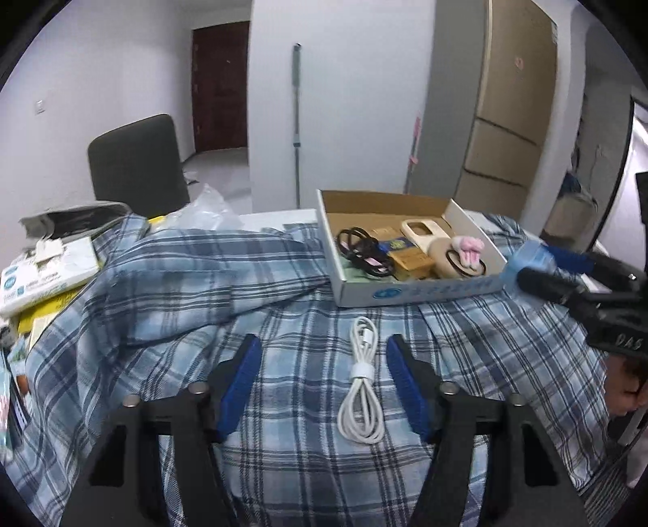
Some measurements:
depth order the blue pack at (x=525, y=258) vs pixel (x=201, y=110) - farther ... Pixel (x=201, y=110).
depth order the open box at (x=405, y=294) vs the plaid shirt at (x=195, y=292) - farther ... The open box.
depth order the phone case at (x=423, y=233) vs the dark chair at (x=138, y=162) - farther ... The dark chair.
depth order pixel (x=457, y=130) vs the pink plush at (x=470, y=249) - farther ... Pixel (x=457, y=130).
